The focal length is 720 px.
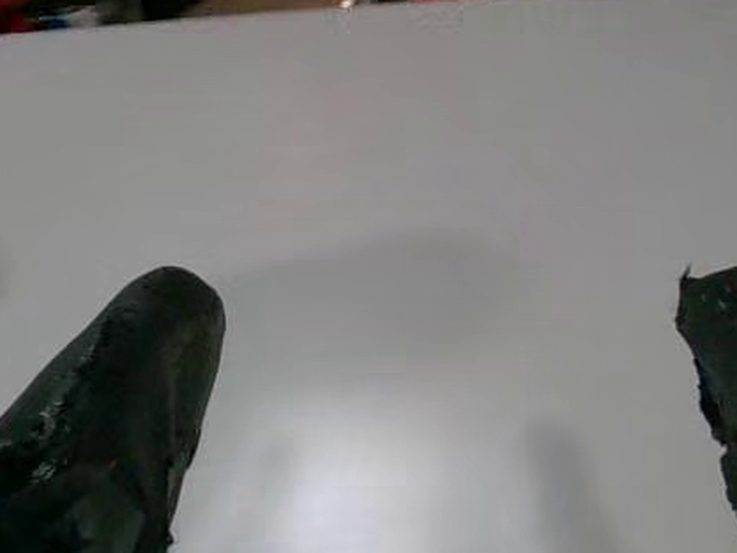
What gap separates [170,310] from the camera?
0.298 feet

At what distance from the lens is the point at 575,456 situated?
212mm

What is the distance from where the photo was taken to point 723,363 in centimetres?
9.1

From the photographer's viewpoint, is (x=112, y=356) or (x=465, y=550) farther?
(x=465, y=550)

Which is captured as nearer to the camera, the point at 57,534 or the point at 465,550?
the point at 57,534

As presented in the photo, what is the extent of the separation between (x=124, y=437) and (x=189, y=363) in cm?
2.0

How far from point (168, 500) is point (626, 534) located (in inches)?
5.68

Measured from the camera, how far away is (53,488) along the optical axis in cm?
6.5

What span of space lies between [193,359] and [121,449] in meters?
0.022

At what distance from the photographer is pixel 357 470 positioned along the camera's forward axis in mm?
224

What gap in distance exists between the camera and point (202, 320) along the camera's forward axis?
0.097 metres

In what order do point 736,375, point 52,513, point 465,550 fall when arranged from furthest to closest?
point 465,550
point 736,375
point 52,513

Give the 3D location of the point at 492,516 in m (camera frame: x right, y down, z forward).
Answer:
(0.034, 0.066, 0.202)

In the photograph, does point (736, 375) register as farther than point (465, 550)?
No

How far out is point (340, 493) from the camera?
0.218m

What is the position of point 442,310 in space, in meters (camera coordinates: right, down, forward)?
(0.028, 0.013, 0.277)

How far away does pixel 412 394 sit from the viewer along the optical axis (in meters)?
0.244

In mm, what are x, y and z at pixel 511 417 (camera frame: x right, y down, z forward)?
(45, 44, 228)

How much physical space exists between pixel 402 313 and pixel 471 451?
0.073m

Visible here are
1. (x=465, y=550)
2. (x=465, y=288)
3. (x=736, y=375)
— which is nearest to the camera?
(x=736, y=375)

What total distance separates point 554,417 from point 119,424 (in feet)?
0.574

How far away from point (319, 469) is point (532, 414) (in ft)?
0.225

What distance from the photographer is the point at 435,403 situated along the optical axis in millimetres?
239
